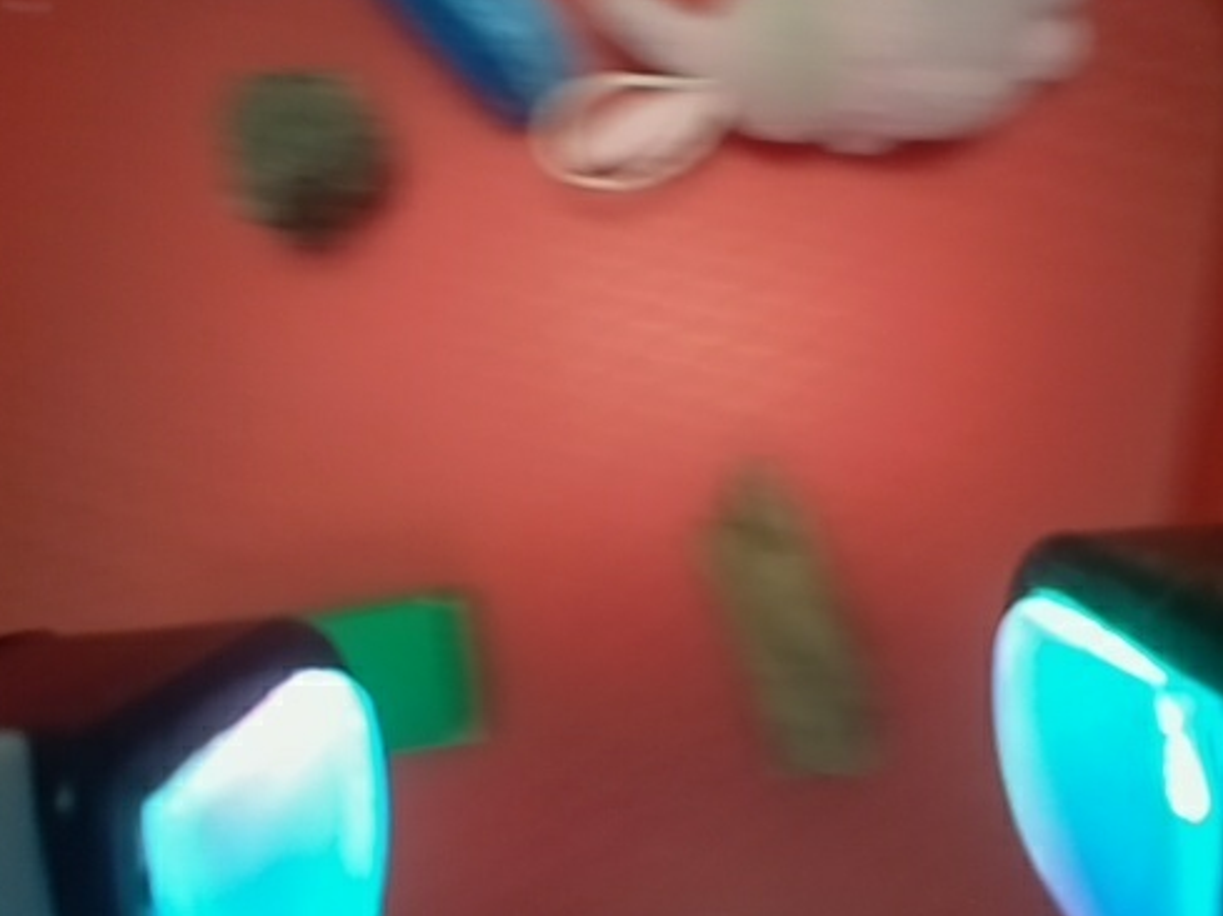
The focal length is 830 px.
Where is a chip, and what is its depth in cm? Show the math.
Position in the image: (796, 619)
Edges: (735, 480), (844, 774)
Size in pixels = sqrt((844 - 735)^2 + (774 - 480)^2) = 314 px
True size ≈ 6.5 cm
Distance from the camera = focal length * true size / size in pixels = 830 * 6.5 / 314 = 17.2 cm
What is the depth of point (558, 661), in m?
0.17
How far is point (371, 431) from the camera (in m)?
0.18
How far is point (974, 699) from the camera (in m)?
0.18
